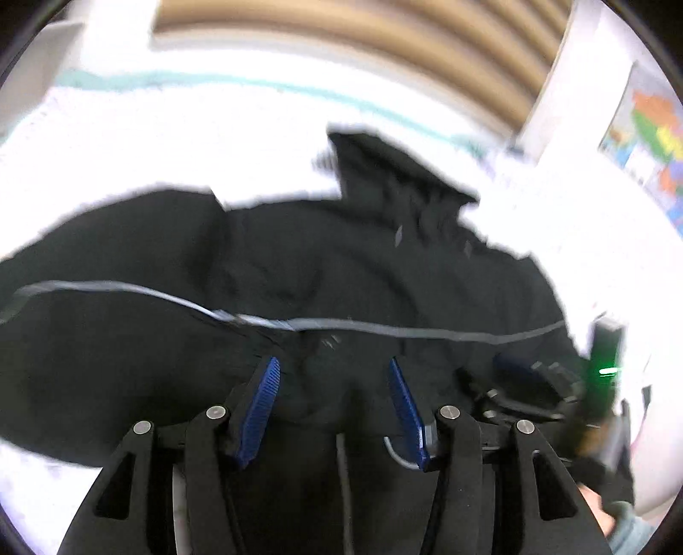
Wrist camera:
How far is the spot at pixel column 307, row 218 from the spot at pixel column 524, row 411, in meters?
0.282 metres
Which is at less depth: the spot at pixel column 524, row 411 or the spot at pixel column 377, row 65?
the spot at pixel column 524, row 411
please estimate depth for the spot at pixel column 250, row 426
[meters]
0.073 metres
Are the camera and the spot at pixel column 408, row 173 separated by more than 0.59 metres?
no
I want the one farther from the camera, the spot at pixel column 307, row 218 or the spot at pixel column 434, row 185.
the spot at pixel column 434, row 185
What's the camera's distance to the spot at pixel column 482, row 185, in meters?
0.692 metres
